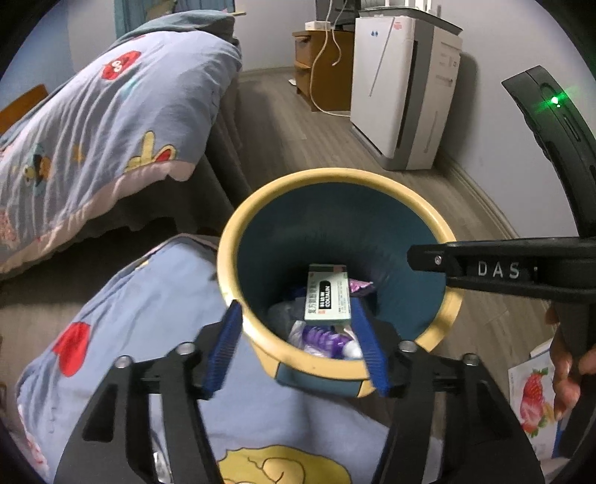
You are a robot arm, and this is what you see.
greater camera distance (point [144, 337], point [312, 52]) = Point [312, 52]
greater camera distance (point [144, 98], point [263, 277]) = Point [263, 277]
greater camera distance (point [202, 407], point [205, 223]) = Point [205, 223]
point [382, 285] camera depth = 15.5 inches
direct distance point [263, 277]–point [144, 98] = 11.3 inches
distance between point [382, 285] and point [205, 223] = 14.1 inches
